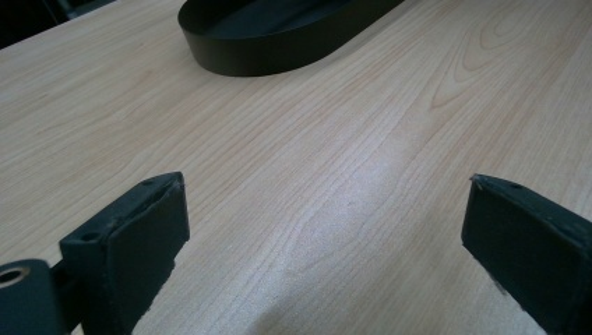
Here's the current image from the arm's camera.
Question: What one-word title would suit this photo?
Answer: Tabletop

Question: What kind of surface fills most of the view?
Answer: A light wood-grain tabletop

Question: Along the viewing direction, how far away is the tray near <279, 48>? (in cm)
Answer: 22 centimeters

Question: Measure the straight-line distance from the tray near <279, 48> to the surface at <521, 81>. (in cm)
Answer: 16 centimeters

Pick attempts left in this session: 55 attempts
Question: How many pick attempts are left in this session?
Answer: 55 attempts

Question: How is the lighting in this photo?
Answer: The light is fairly dim and uneven, with a soft bright sheen near the middle.

